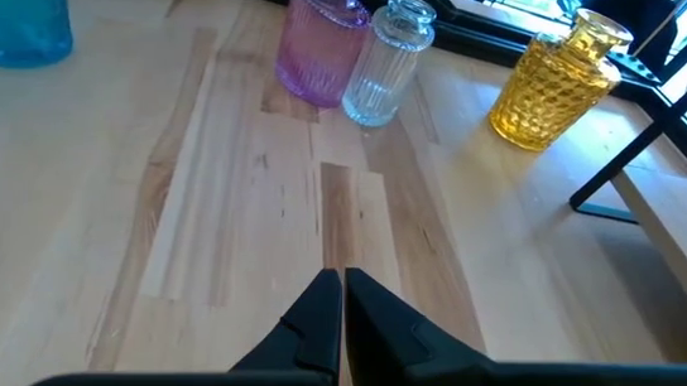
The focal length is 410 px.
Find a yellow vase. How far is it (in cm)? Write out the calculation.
Location: (566, 76)
Edges: (529, 45), (586, 109)
Span in the image = sqrt((586 - 529)**2 + (109 - 45)**2) = 86 px
Actual span ~ 6.9 cm
Depth = focal length * actual span / span in the image = 410 * 6.9 / 86 = 32.9 cm
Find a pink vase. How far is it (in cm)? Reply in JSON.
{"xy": [327, 15], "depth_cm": 27.2}
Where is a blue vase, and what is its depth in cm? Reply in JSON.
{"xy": [10, 20], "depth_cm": 23.7}
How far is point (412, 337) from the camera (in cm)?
6.7
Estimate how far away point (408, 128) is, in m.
0.33
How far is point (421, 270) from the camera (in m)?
0.24
